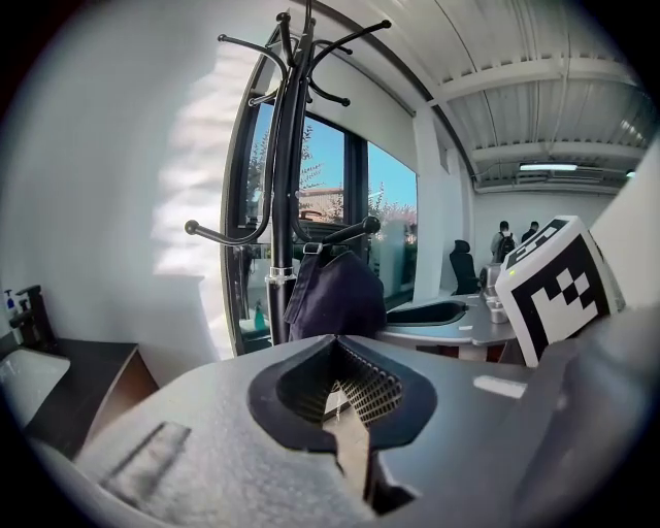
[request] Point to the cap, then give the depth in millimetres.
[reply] (x=336, y=293), 148 mm
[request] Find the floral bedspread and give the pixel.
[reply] I can't see the floral bedspread here.
